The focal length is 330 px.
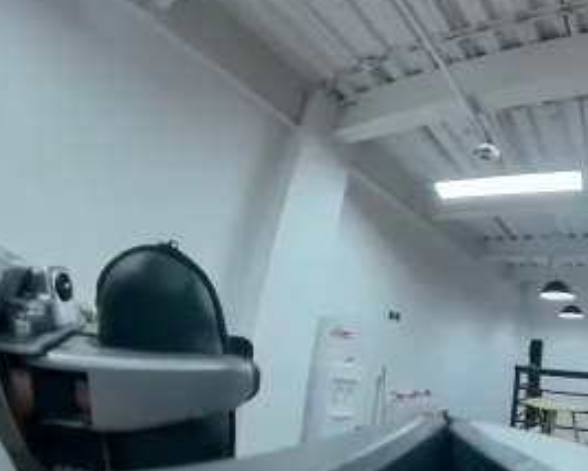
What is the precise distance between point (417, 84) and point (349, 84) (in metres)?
0.64

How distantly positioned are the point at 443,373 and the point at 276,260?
3192mm

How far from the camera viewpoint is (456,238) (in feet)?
14.50

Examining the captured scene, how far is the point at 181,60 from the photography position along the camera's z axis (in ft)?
7.58

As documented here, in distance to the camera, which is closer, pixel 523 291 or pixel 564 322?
pixel 564 322

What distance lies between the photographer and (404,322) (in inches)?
143.16

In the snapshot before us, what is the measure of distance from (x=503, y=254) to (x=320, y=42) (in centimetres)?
423.2

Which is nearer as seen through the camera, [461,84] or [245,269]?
[461,84]

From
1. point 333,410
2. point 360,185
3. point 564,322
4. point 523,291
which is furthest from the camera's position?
point 523,291

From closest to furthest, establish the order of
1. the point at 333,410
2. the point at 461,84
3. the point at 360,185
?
the point at 461,84, the point at 333,410, the point at 360,185

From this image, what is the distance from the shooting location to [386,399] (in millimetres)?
3371

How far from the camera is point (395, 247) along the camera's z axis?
3.59 m

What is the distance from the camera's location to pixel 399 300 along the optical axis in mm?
3607

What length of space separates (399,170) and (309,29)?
1856 millimetres

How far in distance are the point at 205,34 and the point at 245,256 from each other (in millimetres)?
1577

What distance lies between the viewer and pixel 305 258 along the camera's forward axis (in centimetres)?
258.8

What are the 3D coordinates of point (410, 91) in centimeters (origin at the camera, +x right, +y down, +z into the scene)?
(76.2, -105.4, 220.0)

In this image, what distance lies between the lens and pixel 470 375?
4.53m

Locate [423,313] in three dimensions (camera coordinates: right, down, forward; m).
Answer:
(1.556, 0.997, 3.883)

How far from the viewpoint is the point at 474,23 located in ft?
5.36

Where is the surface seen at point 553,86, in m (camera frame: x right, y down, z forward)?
(1.380, -0.906, 1.399)

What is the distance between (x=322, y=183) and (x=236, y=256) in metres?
0.85

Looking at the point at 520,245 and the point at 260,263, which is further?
the point at 520,245
